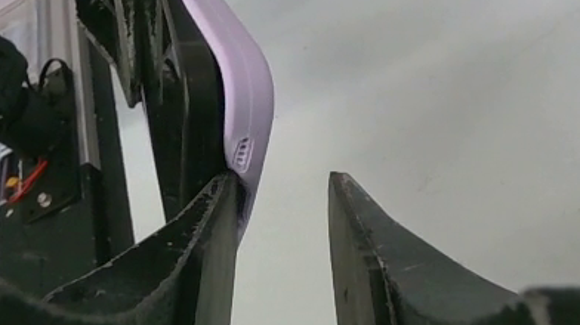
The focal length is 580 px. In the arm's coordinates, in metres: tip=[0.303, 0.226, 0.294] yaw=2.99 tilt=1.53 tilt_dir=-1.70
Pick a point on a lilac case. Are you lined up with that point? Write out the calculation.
Lilac case: pixel (240, 58)
Where the gripper would land if lowered vertically: (283, 182)
Error right in the picture ≈ 0.001 m
Error up in the picture ≈ 0.019 m
Picture right, in the arm's axes = (cos(yaw), sin(yaw)) = (cos(2.99), sin(2.99)) = (-0.989, 0.151)
Picture up, in the arm's axes = (-sin(yaw), cos(yaw)) = (-0.151, -0.989)
Move = error right * picture right + error up * picture up = 0.001 * (-0.989, 0.151) + 0.019 * (-0.151, -0.989) = (-0.004, -0.019) m
Target = tip + move = (0.303, 0.226) + (-0.004, -0.019) = (0.299, 0.207) m
Distance to move = sqrt((-0.004)^2 + (-0.019)^2) = 0.019 m
Lined up (within 0.02 m)? 0.019 < 0.02, so yes
